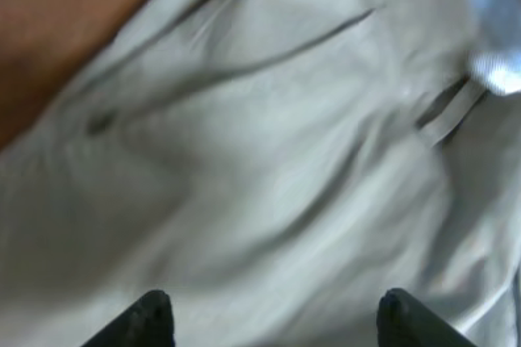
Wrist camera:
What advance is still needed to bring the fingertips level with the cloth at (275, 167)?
4.5 in
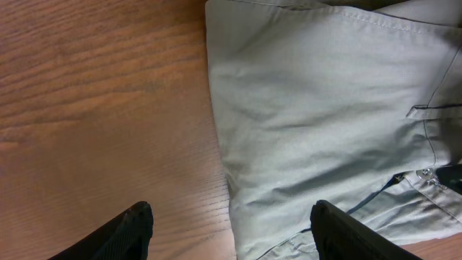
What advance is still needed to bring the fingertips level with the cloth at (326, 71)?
6.3 in
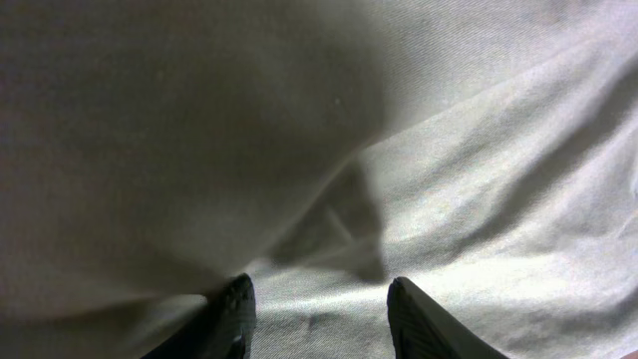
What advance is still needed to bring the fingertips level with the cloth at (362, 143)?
0.9 in
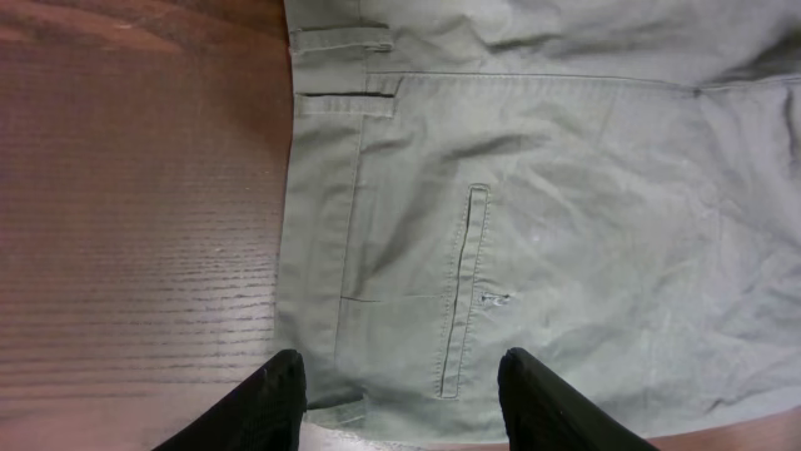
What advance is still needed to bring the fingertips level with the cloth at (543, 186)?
6.8 in
